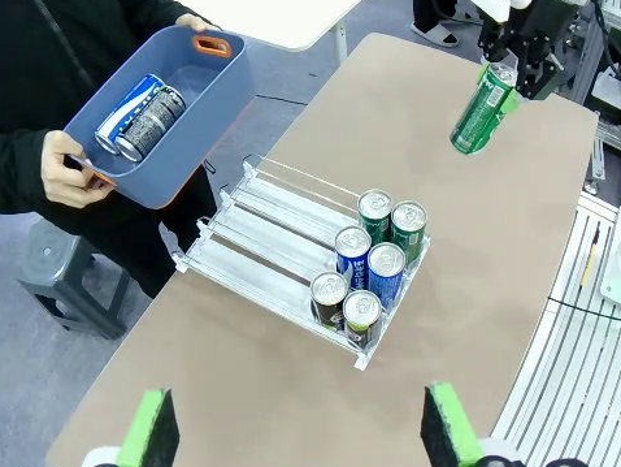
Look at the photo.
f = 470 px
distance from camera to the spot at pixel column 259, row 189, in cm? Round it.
It's roughly 88 centimeters from the lens.
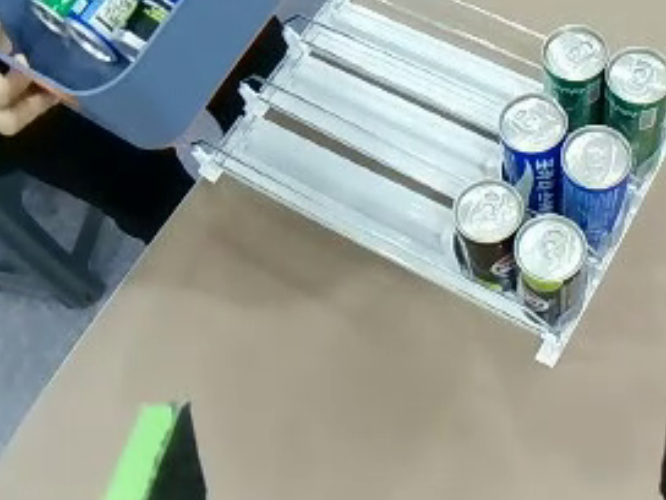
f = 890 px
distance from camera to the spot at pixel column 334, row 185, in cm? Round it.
It's roughly 80 centimeters from the lens.
